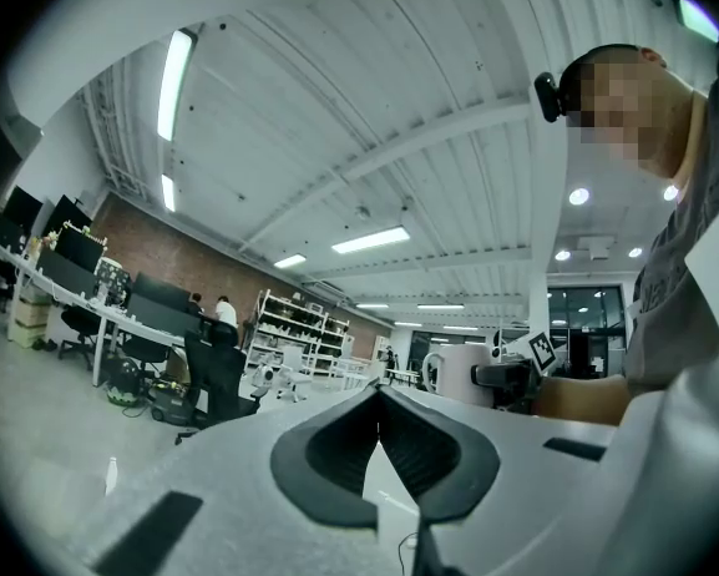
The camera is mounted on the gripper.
From the viewpoint of this photo, the cup at (x=454, y=374) is 23 centimeters away.
Of the spot at pixel (x=516, y=274) and the spot at pixel (x=214, y=236), nearest the camera position is the spot at pixel (x=516, y=274).
The spot at pixel (x=358, y=345) sits 512 centimeters from the camera.
The vector from the cup at (x=454, y=374) to the spot at pixel (x=342, y=268) has a length of 429 centimeters.
Out of the spot at pixel (x=383, y=246) and the spot at pixel (x=386, y=286), the one further from the camera is the spot at pixel (x=386, y=286).
Along the camera's viewing axis, the spot at pixel (x=318, y=208) is 259 centimeters out.
The distance separating the spot at pixel (x=516, y=274) and the spot at pixel (x=383, y=246) is roughly 244 centimeters.
